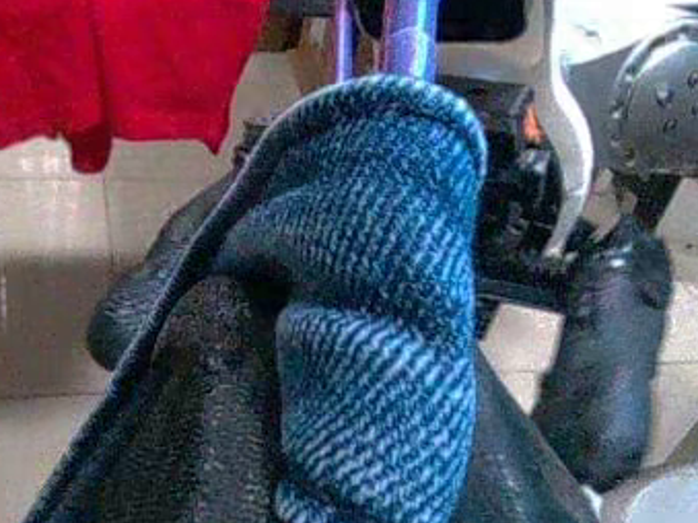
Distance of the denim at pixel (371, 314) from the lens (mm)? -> It's about 63 millimetres away.
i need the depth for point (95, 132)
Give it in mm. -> About 646 millimetres.
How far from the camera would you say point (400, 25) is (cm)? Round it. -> Maybe 9 centimetres.
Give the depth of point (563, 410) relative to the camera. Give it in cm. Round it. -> I'd estimate 18 centimetres.
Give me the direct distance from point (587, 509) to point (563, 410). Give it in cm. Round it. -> Approximately 11 centimetres.
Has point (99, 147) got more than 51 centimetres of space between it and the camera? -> Yes.
